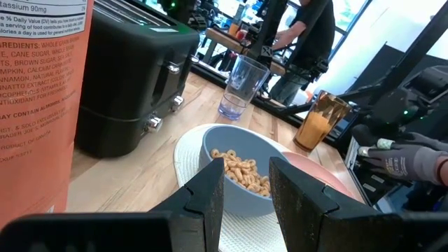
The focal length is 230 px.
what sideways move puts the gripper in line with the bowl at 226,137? 0.010 m to the left
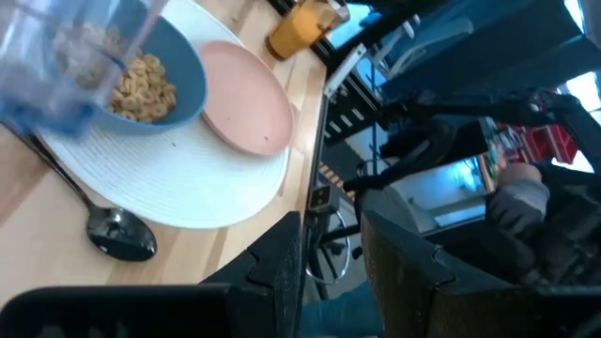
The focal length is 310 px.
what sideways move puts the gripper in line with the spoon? 0.183 m to the left
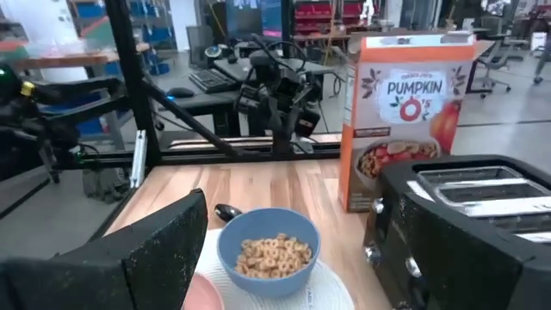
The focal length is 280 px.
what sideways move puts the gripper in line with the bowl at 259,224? 0.040 m to the left
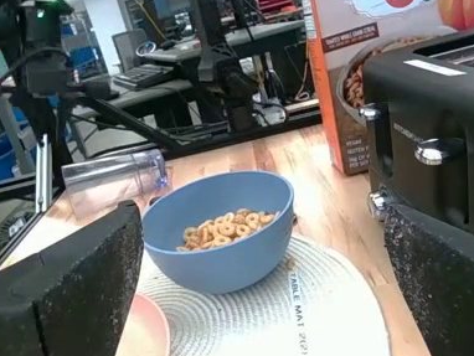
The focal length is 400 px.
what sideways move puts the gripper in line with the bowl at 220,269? 0.016 m to the left
